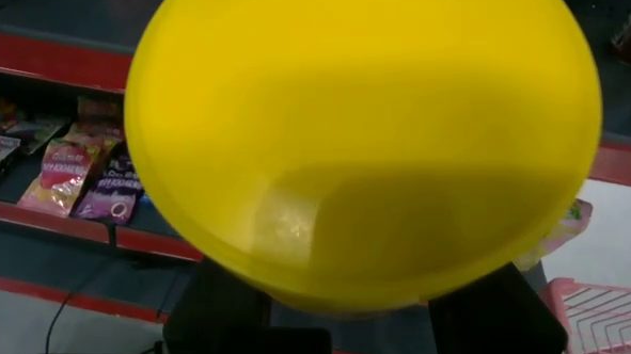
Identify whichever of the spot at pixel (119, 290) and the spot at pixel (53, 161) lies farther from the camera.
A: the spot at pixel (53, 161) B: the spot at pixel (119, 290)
B
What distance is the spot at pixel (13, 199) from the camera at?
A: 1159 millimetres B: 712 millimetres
B
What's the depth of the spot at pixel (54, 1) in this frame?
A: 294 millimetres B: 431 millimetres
B
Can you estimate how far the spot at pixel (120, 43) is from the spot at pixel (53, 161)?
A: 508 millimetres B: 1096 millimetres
A
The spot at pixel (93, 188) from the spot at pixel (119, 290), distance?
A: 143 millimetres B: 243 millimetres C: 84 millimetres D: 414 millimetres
D
